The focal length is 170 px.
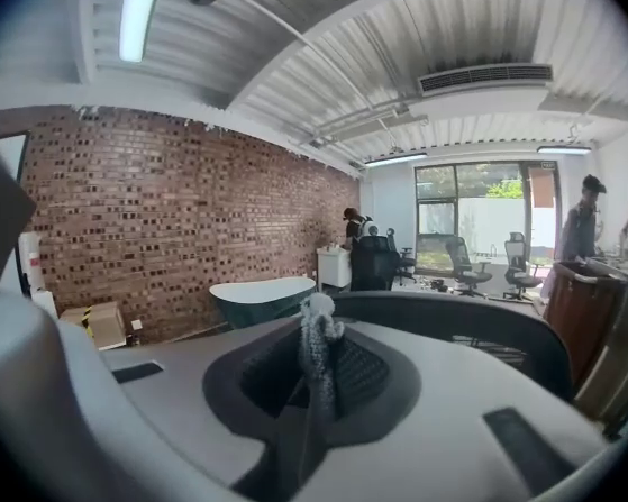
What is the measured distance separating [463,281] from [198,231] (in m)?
3.580

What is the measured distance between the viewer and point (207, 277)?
1576 mm

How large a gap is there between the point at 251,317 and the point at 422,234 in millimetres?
3470

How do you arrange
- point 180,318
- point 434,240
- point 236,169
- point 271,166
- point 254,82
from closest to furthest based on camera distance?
point 254,82 → point 180,318 → point 236,169 → point 271,166 → point 434,240

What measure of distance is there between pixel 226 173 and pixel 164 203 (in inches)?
27.64

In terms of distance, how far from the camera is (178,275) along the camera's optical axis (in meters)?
1.357

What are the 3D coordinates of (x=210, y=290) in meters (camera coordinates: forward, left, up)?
(1.438, 0.959, -0.379)

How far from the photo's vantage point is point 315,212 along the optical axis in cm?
276.3

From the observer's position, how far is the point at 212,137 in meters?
1.404

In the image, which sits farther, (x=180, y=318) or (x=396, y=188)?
(x=396, y=188)

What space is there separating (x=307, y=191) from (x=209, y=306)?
2.074 metres

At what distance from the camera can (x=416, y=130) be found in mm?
2059

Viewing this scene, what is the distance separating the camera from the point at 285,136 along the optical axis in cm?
211.9

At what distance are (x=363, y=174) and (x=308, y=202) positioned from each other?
2.028m

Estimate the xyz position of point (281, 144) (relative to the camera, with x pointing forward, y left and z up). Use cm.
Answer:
(208.3, 46.4, 148.5)

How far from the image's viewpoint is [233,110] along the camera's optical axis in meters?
1.464

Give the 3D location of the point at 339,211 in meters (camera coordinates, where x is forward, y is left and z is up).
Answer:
(3.290, -0.517, 0.782)

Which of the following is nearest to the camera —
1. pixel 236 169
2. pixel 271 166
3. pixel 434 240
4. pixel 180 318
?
pixel 180 318

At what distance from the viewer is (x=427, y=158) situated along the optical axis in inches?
110.84

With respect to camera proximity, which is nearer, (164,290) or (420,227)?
(164,290)

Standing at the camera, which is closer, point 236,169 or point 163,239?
point 163,239

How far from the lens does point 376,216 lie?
3715 millimetres

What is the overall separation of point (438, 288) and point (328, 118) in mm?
3219
